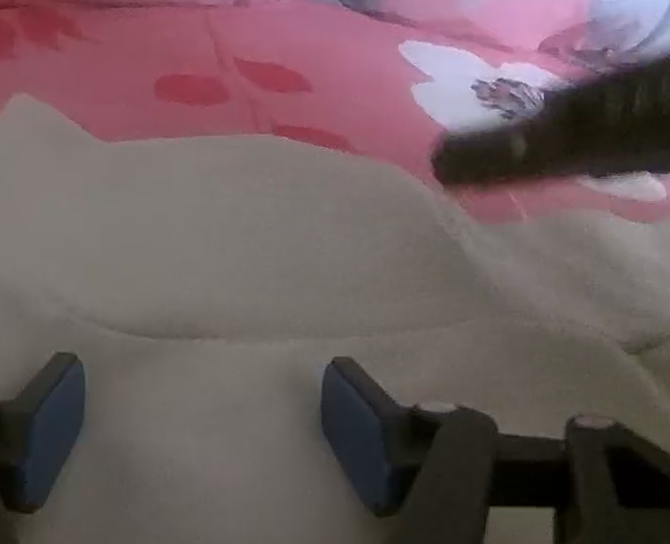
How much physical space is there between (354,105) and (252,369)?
309mm

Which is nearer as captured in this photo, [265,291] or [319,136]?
[265,291]

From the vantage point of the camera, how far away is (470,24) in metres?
0.620

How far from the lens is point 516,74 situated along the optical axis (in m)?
0.605

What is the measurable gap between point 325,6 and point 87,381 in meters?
0.515

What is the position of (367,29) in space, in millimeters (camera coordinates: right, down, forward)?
(31, -198, 576)

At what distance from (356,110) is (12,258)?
299 mm

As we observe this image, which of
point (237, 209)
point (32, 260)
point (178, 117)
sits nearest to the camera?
point (32, 260)

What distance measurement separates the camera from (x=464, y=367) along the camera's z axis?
6.92 inches

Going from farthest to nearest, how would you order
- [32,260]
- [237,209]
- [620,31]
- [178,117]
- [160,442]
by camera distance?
[620,31] → [178,117] → [237,209] → [32,260] → [160,442]

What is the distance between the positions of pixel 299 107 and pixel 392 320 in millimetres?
258

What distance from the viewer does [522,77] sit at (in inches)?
23.71

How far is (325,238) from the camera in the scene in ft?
0.662

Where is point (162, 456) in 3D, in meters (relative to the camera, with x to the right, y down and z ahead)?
(-0.033, 0.037, 0.139)

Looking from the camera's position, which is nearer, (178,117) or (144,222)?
(144,222)

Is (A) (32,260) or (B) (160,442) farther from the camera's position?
(A) (32,260)

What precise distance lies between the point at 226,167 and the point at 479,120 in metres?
0.309

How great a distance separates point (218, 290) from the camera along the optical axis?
178mm

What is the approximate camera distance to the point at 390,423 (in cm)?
11.6

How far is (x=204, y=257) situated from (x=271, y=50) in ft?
1.069

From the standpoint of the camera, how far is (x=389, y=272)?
197mm

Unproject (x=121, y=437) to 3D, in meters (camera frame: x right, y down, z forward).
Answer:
(-0.042, 0.034, 0.140)

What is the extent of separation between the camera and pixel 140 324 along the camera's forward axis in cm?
16.4
